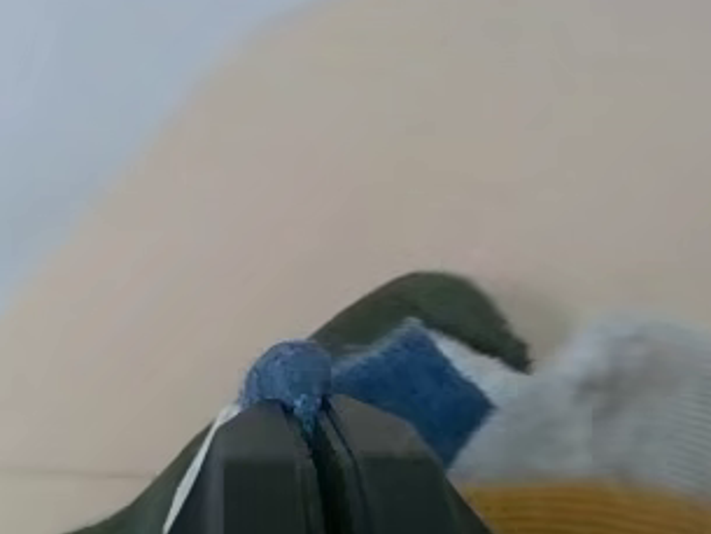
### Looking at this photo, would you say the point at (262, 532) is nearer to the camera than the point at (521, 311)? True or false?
true

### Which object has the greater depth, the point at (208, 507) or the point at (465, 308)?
the point at (465, 308)

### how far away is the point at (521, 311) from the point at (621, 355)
~9.3 cm

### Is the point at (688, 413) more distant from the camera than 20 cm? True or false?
false

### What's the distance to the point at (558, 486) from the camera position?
~11.0 cm

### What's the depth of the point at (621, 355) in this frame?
~14.6 cm

